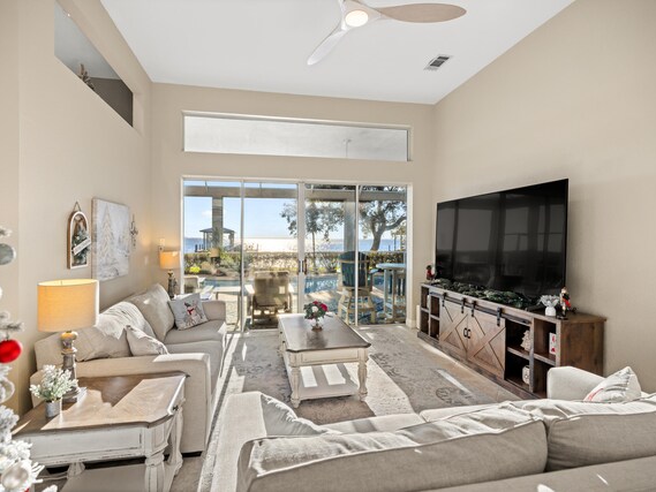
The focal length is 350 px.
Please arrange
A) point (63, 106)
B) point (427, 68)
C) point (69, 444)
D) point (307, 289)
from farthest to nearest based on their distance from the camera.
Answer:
1. point (307, 289)
2. point (427, 68)
3. point (63, 106)
4. point (69, 444)

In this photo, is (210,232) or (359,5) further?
(210,232)

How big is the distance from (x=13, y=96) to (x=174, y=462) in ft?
7.54

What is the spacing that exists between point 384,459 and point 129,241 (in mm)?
3753

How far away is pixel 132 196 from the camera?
3947 mm

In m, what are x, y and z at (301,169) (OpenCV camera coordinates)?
(-0.41, -1.15, 5.22)

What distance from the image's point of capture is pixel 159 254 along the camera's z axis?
469 cm

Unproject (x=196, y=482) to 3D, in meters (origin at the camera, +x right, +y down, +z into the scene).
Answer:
(-0.77, 1.38, 1.99)

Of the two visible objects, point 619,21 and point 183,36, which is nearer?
point 619,21

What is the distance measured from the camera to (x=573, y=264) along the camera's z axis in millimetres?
3279

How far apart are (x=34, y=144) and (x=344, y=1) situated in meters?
2.28

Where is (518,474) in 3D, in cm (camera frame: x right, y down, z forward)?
(49, 59, 93)

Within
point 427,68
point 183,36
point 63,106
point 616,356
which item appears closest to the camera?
point 63,106

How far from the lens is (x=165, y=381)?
6.44 ft

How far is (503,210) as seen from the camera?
375cm

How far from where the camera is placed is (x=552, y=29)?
351 cm

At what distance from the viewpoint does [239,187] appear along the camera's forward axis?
5103 mm

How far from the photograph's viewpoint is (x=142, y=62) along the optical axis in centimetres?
419

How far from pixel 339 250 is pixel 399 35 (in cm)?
297

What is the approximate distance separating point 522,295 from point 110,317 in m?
3.69

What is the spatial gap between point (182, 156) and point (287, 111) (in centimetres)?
166

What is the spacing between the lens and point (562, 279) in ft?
10.00

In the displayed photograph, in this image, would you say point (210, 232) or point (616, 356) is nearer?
point (616, 356)
